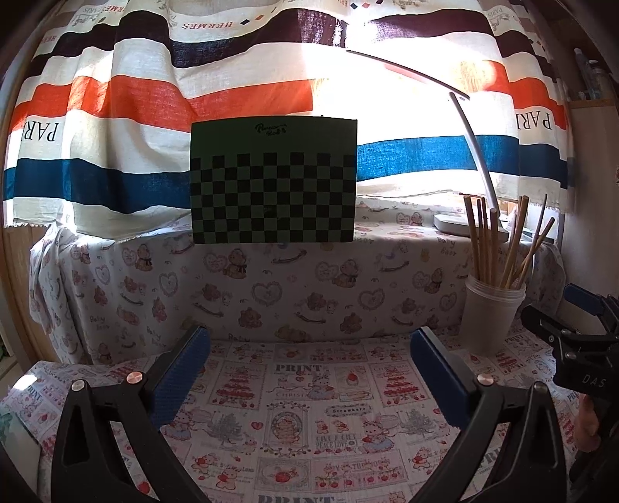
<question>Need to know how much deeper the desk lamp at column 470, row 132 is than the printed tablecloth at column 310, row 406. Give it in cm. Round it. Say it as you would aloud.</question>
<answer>Seven centimetres</answer>
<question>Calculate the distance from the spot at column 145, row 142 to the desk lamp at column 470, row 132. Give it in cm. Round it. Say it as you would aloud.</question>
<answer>Forty-eight centimetres</answer>
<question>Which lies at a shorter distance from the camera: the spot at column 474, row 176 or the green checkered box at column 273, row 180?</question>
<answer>The green checkered box at column 273, row 180</answer>
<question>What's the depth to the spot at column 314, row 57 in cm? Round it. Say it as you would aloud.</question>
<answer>Twenty-eight centimetres</answer>
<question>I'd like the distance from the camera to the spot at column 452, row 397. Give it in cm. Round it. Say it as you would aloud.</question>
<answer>Six centimetres</answer>
